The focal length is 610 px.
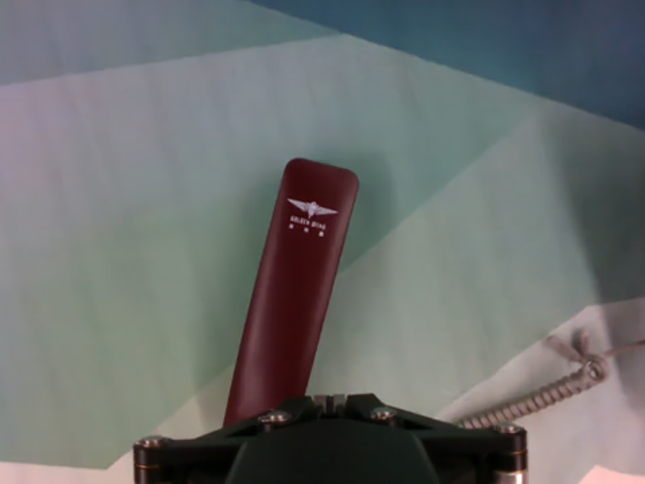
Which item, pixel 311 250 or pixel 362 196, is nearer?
pixel 311 250

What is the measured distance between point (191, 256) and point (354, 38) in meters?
0.180

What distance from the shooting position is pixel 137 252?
0.418 m

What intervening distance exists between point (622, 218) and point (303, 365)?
0.753 ft

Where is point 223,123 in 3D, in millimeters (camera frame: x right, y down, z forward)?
(-66, -79, 406)

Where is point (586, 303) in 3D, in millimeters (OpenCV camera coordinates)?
(176, 41, 403)

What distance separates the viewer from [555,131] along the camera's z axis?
0.393 meters

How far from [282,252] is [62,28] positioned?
8.25 inches

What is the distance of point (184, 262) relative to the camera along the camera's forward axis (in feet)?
1.369

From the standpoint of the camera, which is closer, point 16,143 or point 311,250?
point 311,250

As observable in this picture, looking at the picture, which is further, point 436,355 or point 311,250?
point 436,355

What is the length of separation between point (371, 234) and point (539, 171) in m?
0.117

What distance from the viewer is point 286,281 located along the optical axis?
37.7 cm

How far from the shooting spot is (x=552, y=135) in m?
0.393

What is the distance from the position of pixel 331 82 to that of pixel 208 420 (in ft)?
0.808

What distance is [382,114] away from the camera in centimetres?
39.9

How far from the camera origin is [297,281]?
1.237ft

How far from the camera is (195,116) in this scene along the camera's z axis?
407 millimetres

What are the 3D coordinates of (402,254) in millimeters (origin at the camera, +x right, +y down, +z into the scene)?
(54, 9, 407)

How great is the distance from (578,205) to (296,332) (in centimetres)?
20.2

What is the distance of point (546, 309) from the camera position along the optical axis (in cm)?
40.5
